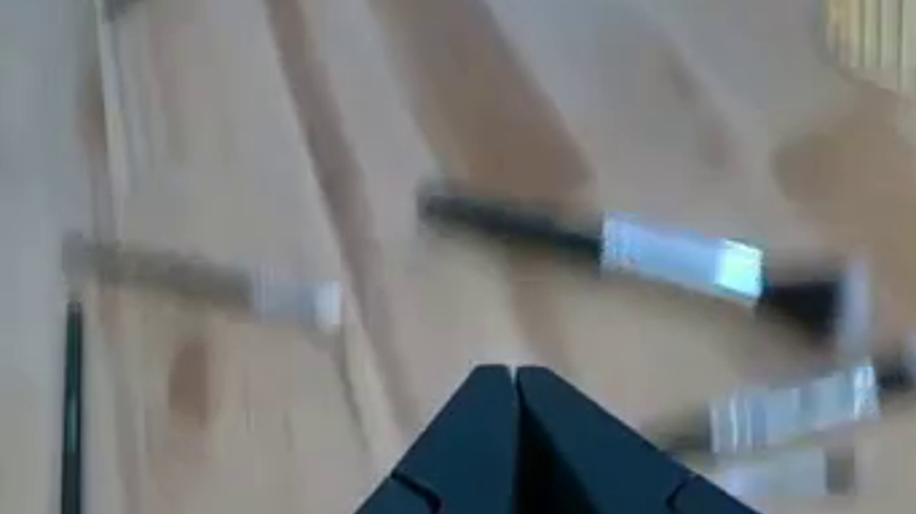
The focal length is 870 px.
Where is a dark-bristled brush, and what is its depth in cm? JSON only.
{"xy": [810, 298], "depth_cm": 22.4}
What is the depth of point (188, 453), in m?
0.28
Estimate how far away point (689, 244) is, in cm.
25.0
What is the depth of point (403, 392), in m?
0.26
